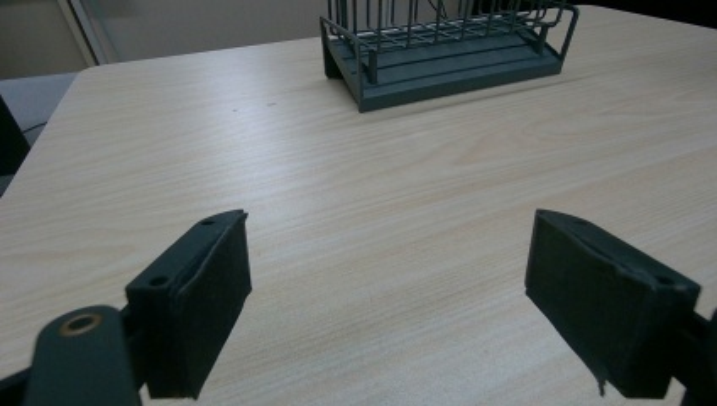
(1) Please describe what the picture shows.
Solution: The picture shows a light wood-grain tabletop with a dark wire rack towards the back and two dark gripper fingers in the foreground.
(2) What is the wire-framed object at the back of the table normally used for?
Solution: It is normally used for holding dishes or similar items upright, often while they dry.
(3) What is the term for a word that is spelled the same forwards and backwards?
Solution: Such a word is called a palindrome.
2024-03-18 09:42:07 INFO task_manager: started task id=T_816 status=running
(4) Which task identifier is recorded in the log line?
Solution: The identifier is T_816.
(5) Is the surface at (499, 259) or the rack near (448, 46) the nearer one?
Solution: the surface at (499, 259)
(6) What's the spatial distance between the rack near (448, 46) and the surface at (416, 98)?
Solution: 8.0 cm
